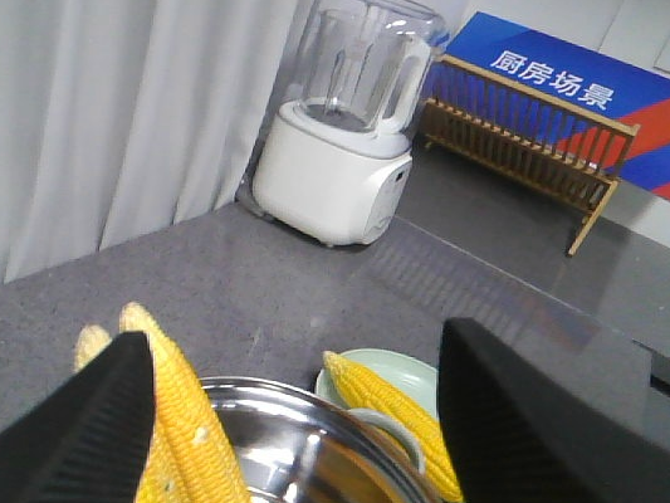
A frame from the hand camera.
[request] depth from camera for the wooden dish rack
(in mm)
[reply] 1334
[request] Is the spot at [392, 232] in excess of 450mm from the lens? (yes/no)
[reply] Yes.
[request] Out of the spot at [640, 166] and the spot at [365, 141], which is closer in?
[reply] spot at [365, 141]
